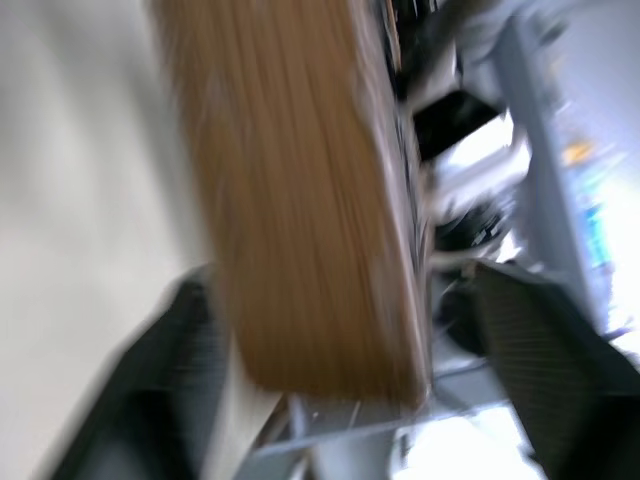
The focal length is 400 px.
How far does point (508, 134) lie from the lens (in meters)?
0.154

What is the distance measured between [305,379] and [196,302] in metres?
0.028

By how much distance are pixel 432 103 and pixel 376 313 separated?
13.2 cm

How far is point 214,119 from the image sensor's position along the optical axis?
6.4 centimetres

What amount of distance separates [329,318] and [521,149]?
122mm

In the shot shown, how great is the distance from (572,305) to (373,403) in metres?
0.041

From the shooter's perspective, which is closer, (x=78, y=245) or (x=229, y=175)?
(x=229, y=175)

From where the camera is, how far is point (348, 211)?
0.199 ft

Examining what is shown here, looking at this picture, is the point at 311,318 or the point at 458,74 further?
the point at 458,74

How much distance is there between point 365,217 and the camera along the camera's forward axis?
6.0cm

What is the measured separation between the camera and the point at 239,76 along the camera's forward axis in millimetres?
63

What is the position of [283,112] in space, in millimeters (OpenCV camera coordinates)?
(-6, -21, 63)

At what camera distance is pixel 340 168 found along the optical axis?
6.1cm

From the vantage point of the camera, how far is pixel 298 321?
0.065 metres

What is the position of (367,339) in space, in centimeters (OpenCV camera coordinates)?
(0.7, 1.5, 6.2)

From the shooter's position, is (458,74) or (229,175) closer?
(229,175)

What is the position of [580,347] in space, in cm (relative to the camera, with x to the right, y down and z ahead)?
(4.3, 1.7, 6.4)

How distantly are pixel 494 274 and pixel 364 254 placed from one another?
1.81 inches

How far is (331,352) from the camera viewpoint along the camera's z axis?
6.4 cm

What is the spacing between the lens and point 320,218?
6.2cm
